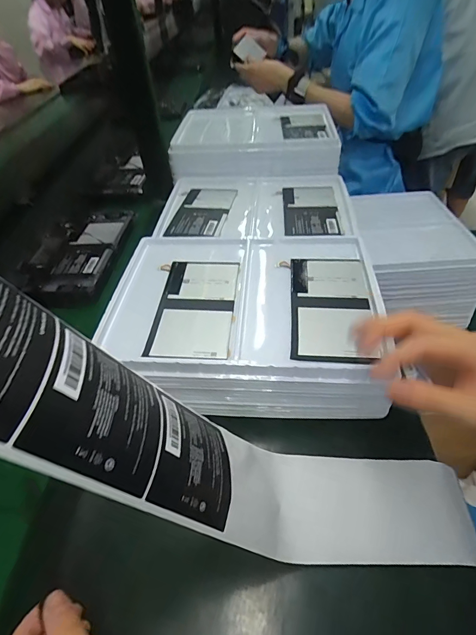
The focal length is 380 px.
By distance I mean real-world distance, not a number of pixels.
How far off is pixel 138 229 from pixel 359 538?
618 millimetres

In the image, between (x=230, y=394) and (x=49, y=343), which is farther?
(x=230, y=394)

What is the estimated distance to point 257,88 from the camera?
1019mm

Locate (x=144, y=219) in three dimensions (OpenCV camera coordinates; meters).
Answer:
(-0.184, -0.193, 0.746)

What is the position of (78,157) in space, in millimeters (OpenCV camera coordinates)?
(-423, -424, 1009)

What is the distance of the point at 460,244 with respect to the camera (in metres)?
0.74

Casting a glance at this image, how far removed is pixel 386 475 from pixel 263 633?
16.9 cm

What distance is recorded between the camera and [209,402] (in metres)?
0.42

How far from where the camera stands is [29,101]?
5.339 feet

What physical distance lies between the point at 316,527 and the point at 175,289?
0.30 m

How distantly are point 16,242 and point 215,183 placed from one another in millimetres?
510

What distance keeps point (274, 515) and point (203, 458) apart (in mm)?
106

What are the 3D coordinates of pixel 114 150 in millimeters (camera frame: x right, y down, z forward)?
(-324, -436, 993)

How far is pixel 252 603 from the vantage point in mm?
306

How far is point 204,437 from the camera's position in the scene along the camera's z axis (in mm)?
278

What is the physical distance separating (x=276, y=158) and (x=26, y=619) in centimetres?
71.5

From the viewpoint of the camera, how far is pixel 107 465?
19.5 centimetres

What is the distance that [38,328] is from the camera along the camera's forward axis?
189 millimetres

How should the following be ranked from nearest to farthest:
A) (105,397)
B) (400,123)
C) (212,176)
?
(105,397) → (212,176) → (400,123)

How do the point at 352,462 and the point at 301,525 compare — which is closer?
the point at 301,525

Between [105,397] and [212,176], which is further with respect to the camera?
[212,176]

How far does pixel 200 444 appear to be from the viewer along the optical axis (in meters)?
0.27

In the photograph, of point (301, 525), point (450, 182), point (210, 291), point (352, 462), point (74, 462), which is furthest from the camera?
point (450, 182)
